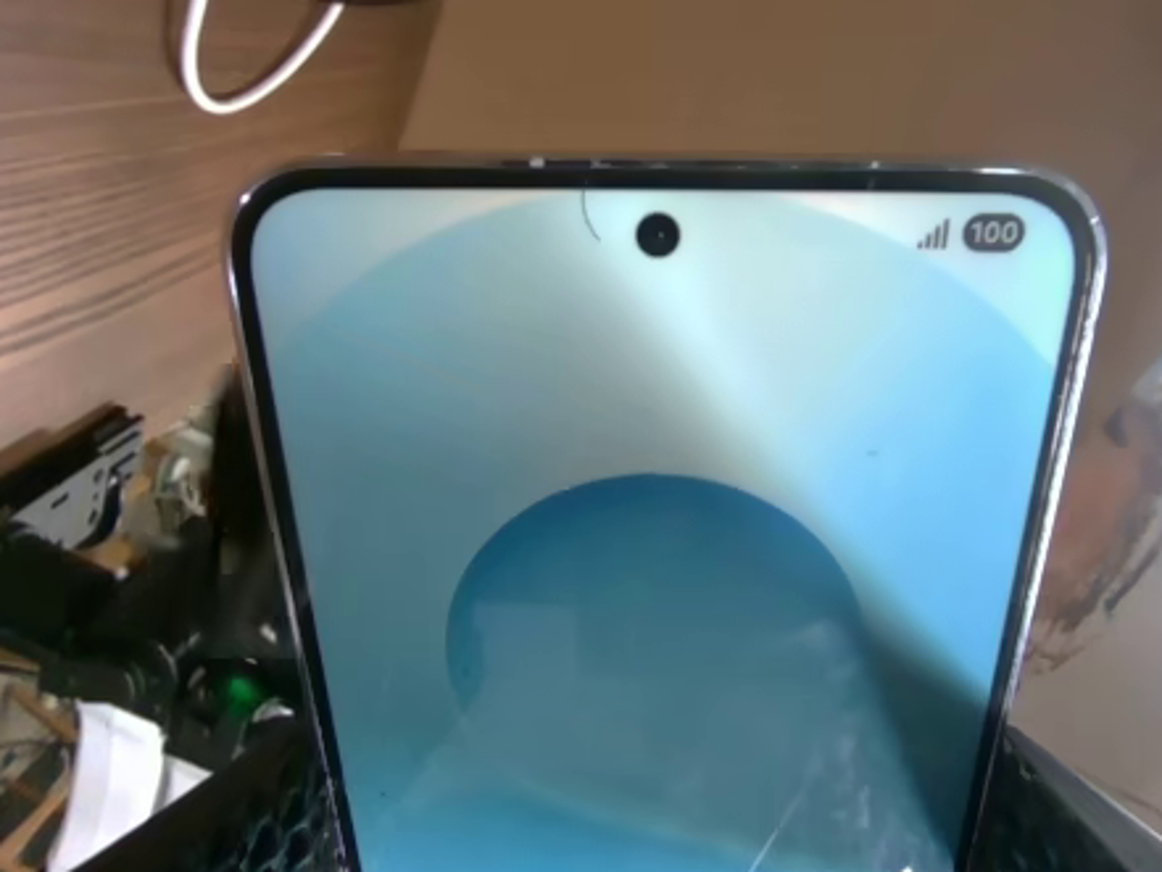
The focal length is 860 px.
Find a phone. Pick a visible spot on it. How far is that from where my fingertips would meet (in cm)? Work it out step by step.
Where the fingertips would meet: at (646, 763), depth ≈ 9.5 cm
Phone: at (662, 396), depth ≈ 7.6 cm
Forward = object depth − fingertip depth = 7.6 − 9.5 = -1.9 cm
Right of the fingertips ≈ 0.2 cm
Down from the fingertips ≈ -3.9 cm
Total distance = √(forward² + right² + down²) = √((-1.9)² + 0.2² + (-3.9)²) = 4.3 cm
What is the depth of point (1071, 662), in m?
2.552
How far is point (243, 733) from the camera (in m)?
0.464
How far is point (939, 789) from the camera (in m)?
0.091
